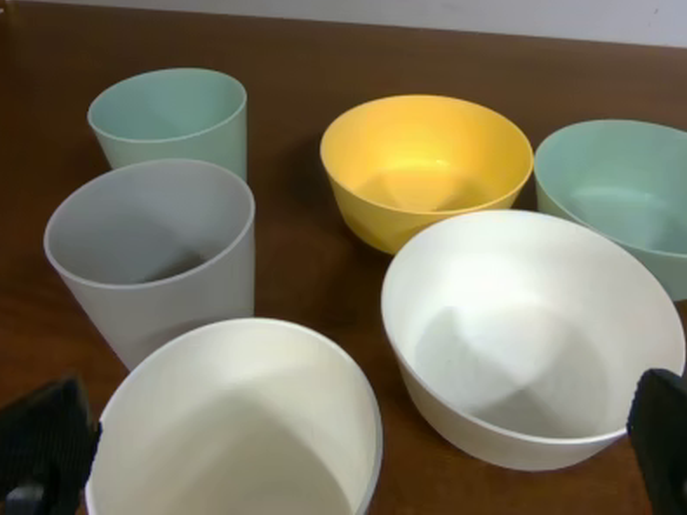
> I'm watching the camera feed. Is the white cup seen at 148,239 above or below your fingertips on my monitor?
above
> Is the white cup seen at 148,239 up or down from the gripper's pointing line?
down
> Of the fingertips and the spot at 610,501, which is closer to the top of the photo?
the fingertips
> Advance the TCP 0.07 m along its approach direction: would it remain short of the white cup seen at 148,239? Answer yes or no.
yes
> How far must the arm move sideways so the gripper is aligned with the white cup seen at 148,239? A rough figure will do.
left by 0.10 m
